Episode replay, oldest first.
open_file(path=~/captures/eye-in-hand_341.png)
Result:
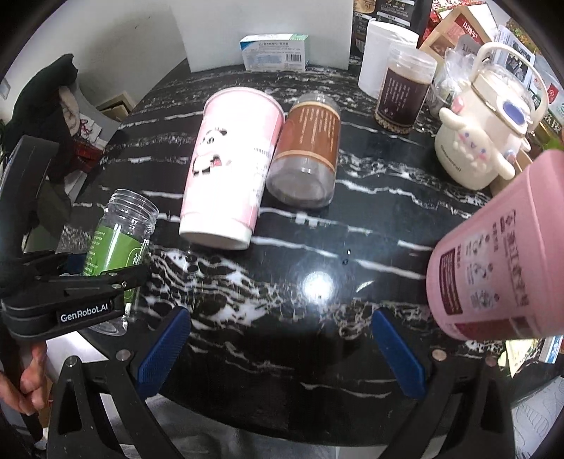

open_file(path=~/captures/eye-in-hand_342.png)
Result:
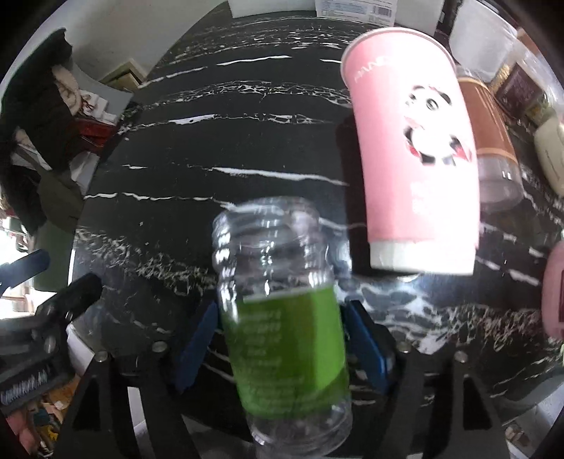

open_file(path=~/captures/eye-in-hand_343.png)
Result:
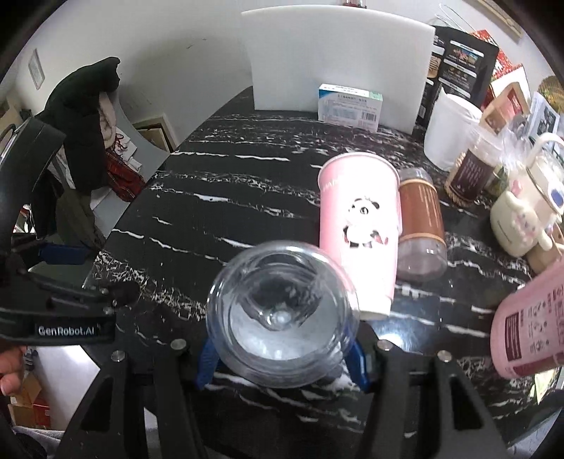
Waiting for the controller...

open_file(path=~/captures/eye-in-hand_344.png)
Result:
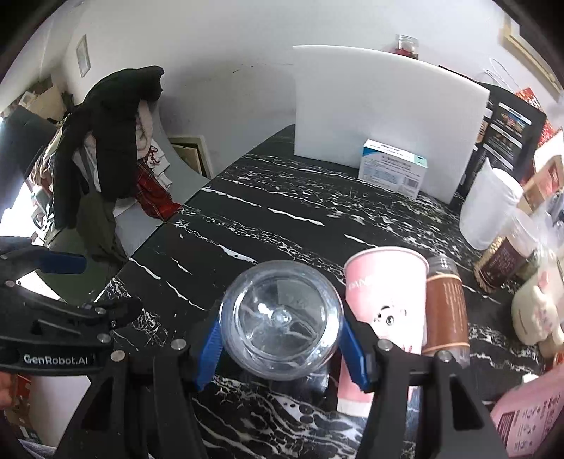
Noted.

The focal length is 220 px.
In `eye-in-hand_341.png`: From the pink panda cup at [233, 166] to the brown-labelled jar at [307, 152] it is 59 millimetres.
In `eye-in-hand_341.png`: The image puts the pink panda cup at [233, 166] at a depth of 154 millimetres.
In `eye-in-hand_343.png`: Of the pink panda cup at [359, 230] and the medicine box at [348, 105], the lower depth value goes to the pink panda cup.
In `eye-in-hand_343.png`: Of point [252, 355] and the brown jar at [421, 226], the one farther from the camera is the brown jar at [421, 226].
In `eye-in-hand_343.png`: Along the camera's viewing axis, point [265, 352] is 78 millimetres out.
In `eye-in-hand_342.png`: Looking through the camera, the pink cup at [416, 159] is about 73 millimetres away.
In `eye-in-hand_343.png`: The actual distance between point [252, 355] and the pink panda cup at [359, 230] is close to 118 millimetres.
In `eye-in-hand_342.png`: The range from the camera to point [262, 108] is 166 millimetres.
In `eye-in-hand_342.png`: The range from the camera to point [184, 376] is 69 millimetres.
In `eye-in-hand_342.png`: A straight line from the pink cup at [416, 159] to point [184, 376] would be 131 millimetres long.
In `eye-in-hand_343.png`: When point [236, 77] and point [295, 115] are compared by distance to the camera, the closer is point [295, 115].
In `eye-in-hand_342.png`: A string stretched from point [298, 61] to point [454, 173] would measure 205 millimetres.
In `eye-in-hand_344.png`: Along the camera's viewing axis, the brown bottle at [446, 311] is 151 millimetres out.
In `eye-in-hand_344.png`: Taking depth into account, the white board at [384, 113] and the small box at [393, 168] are 102 millimetres apart.
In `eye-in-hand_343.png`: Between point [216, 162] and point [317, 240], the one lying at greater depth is point [216, 162].
